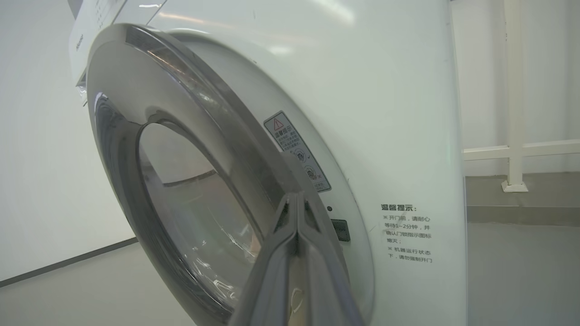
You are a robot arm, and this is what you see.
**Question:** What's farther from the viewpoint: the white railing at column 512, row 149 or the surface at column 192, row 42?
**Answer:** white railing at column 512, row 149

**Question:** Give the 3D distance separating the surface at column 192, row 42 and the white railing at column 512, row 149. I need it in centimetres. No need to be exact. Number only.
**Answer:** 94

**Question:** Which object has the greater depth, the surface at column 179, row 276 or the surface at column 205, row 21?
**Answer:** surface at column 179, row 276

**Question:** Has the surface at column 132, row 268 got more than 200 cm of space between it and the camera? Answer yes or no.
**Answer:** no

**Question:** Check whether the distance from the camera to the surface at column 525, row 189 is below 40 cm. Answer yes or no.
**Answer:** no

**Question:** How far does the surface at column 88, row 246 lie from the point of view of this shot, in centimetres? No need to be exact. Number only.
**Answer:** 139

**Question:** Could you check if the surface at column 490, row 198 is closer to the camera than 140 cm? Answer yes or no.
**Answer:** yes

